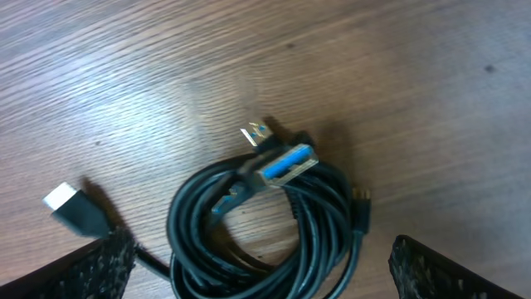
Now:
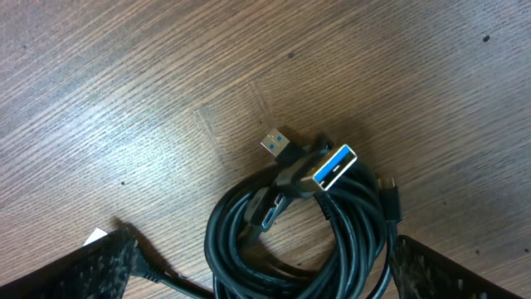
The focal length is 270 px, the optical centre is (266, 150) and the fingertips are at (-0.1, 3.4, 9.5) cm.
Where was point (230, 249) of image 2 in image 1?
[191, 230]
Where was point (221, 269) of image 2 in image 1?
[180, 248]
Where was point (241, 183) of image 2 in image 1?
[214, 165]
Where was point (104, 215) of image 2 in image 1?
[74, 172]
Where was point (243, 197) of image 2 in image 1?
[210, 180]
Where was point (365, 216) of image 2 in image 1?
[332, 222]
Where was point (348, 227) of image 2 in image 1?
[313, 230]
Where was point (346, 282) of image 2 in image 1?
[301, 283]
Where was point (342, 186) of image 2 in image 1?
[313, 187]
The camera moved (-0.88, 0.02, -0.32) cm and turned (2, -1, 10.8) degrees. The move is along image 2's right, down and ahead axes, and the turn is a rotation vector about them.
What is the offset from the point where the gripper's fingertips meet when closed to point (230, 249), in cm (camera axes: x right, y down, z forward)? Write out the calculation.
Match in image 1: (191, 230)
Lens distortion: small
With the camera's turn undone = (191, 230) rotated by (-2, 1, -10.8) degrees = (212, 252)
Shift in x = 212 - 230 = -18 px
Pixels from centre = 212 - 266 = -54 px
Depth = (focal length × move right - pixels from centre × move ahead) / shift = (270 × (-0.88) - (-54) × (-0.32)) / (-18) = (-237.6 - 17.28) / (-18) = -254.88 / (-18) = 14.2 cm
Right of the camera = (x - centre x) × depth / focal length = (230 - 266) × 14.2 / 270 = -1.9 cm
Down from the camera = (y - centre y) × depth / focal length = (249 - 150) × 14.2 / 270 = 5.2 cm
From the fingertips = (right, down, depth) - fingertips = (-1.9, 5.2, 14.2) - (-0.1, 3.4, 9.5) = (-1.8, 1.8, 4.7) cm
Between the fingers? no
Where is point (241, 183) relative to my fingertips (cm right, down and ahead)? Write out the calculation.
Match in image 1: (214, 165)
Lens distortion: small
With the camera's turn undone = (214, 165) rotated by (-2, 1, -10.8) degrees = (223, 183)
Shift in x = 223 - 241 = -18 px
Pixels from centre = 223 - 266 = -43 px
Depth = (focal length × move right - pixels from centre × move ahead) / shift = (270 × (-0.88) - (-43) × (-0.32)) / (-18) = (-237.6 - 13.76) / (-18) = -251.36 / (-18) = 14.0 cm
Right of the camera = (x - centre x) × depth / focal length = (241 - 266) × 14.0 / 270 = -1.3 cm
Down from the camera = (y - centre y) × depth / focal length = (183 - 150) × 14.0 / 270 = 1.7 cm
From the fingertips = (right, down, depth) - fingertips = (-1.3, 1.7, 14.0) - (-0.1, 3.4, 9.5) = (-1.2, -1.7, 4.5) cm
Between the fingers? no
